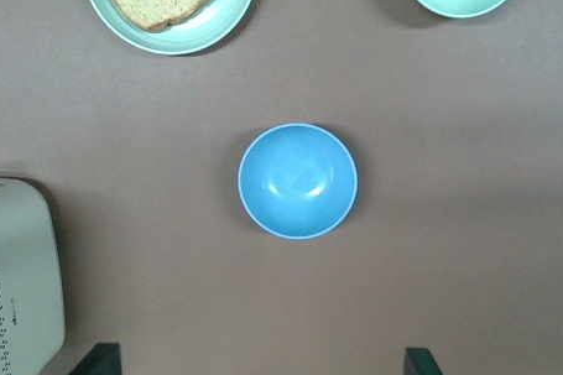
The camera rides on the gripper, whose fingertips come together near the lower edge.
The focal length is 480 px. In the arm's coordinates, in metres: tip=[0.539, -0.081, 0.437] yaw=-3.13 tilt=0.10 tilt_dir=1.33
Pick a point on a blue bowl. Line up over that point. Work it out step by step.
Blue bowl: pixel (296, 177)
Going straight down, the gripper lands at: (294, 176)
Error right in the picture: about 0.002 m
Error up in the picture: about -0.001 m
Picture right, in the arm's axes = (cos(yaw), sin(yaw)) = (cos(-3.13), sin(-3.13)) = (-1.000, -0.012)
Picture up, in the arm's axes = (-sin(yaw), cos(yaw)) = (0.012, -1.000)
Move = error right * picture right + error up * picture up = 0.002 * (-1.000, -0.012) + (-0.001) * (0.012, -1.000) = (-0.002, 0.001) m
Goal = tip + move = (0.539, -0.081) + (-0.002, 0.001) = (0.537, -0.080) m
Length of the move = sqrt((-0.002)^2 + 0.001^2) = 0.002 m
Lined up before moving (within 0.02 m)? 0.002 < 0.02, so yes
